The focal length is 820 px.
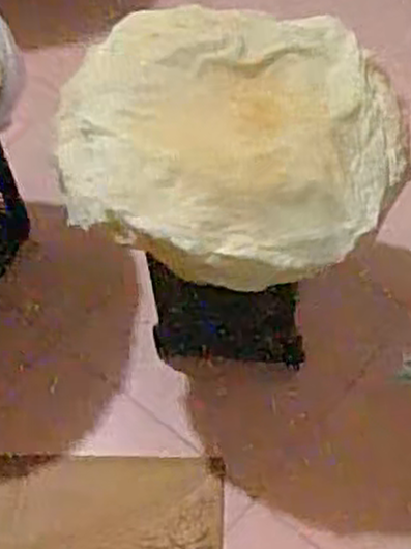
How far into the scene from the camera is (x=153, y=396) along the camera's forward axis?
1490 millimetres

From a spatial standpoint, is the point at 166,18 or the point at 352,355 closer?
the point at 166,18

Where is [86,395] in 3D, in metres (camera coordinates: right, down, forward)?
(-0.228, 0.231, 1.571)

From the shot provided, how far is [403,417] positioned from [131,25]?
0.80 meters

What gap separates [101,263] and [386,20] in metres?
0.66

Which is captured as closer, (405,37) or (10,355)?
(405,37)

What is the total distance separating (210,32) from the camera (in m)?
1.25

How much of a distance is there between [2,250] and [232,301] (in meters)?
0.47

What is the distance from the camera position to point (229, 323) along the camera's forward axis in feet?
4.89

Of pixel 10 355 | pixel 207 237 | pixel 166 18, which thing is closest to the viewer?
pixel 207 237

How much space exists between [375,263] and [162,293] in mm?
386

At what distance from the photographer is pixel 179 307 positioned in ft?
4.90

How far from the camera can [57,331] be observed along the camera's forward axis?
1.58 m

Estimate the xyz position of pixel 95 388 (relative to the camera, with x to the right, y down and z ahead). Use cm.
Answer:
(-20.8, 21.8, 156.0)

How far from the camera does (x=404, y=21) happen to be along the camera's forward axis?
137.1 cm

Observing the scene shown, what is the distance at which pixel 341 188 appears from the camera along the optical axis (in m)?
1.12

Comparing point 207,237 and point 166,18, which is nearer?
point 207,237

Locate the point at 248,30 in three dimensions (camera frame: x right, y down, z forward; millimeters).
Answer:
(66, -367, 1245)

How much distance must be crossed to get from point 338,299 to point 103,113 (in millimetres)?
540

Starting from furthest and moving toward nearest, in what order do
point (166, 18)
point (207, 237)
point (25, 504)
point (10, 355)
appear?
1. point (10, 355)
2. point (25, 504)
3. point (166, 18)
4. point (207, 237)

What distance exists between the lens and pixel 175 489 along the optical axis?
4.583 ft

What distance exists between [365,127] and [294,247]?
0.725 feet

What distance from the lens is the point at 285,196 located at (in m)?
1.11
